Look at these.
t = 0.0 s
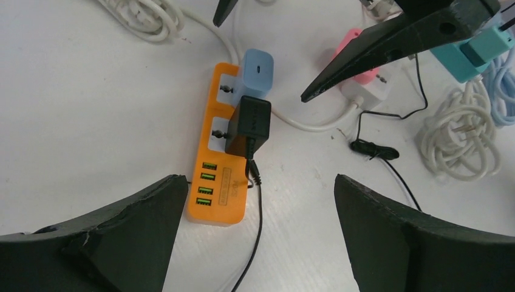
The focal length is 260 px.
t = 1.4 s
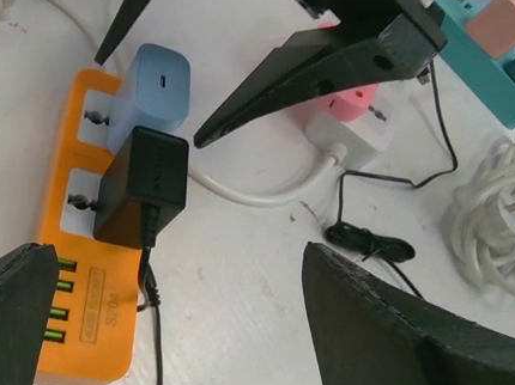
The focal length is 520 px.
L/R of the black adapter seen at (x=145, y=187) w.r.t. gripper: left
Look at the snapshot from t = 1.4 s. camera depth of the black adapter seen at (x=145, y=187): 20.7 cm
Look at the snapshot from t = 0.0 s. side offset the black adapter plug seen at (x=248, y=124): left 0.8 cm
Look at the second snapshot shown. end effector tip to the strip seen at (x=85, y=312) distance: 9.0 cm
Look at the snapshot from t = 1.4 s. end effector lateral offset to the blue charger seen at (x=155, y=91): left 1.1 cm
